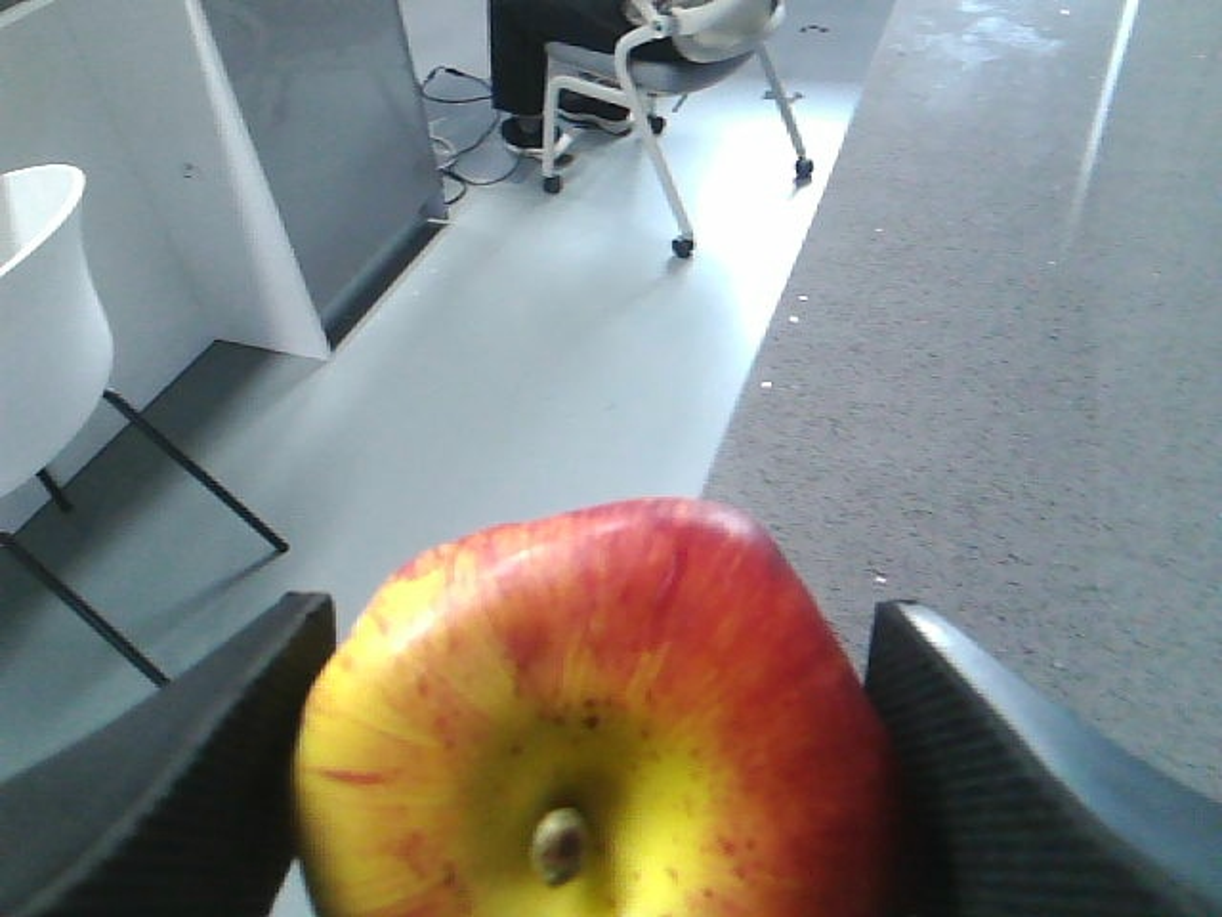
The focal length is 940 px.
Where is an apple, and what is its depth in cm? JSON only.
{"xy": [592, 711], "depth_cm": 9.7}
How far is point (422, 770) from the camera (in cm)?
9.3
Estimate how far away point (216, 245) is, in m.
2.083
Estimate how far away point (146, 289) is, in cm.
210.0
